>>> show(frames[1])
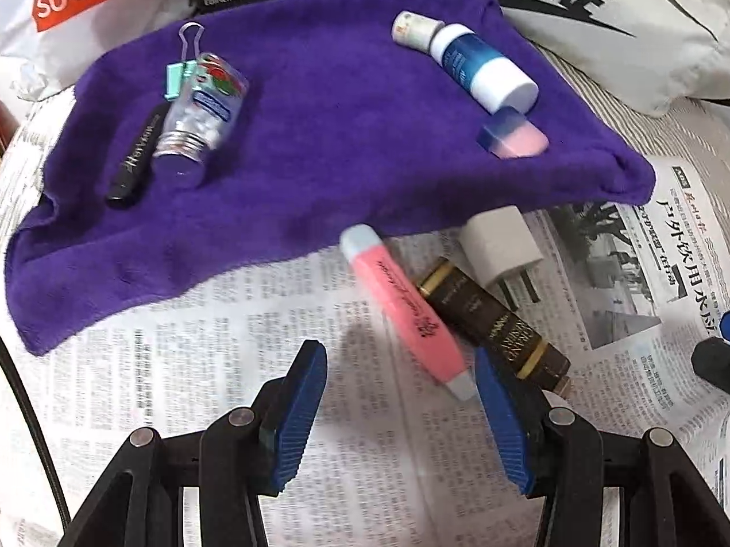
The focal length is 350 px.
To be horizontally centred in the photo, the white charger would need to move left.
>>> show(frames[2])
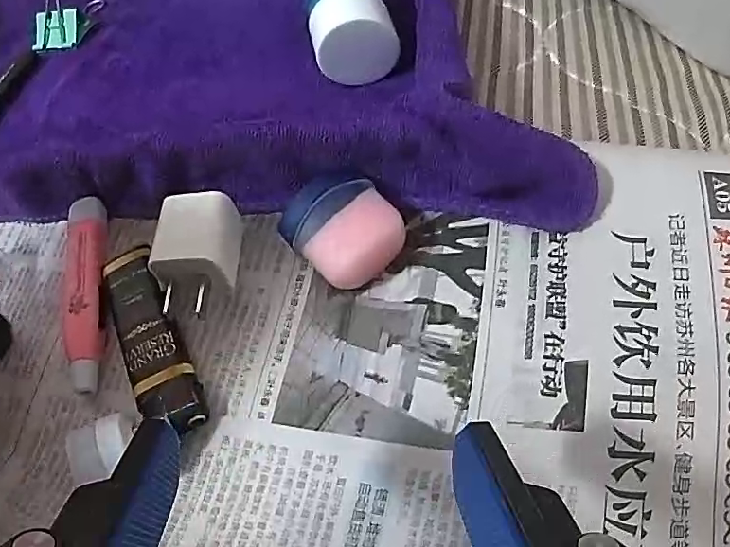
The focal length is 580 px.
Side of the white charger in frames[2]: left.
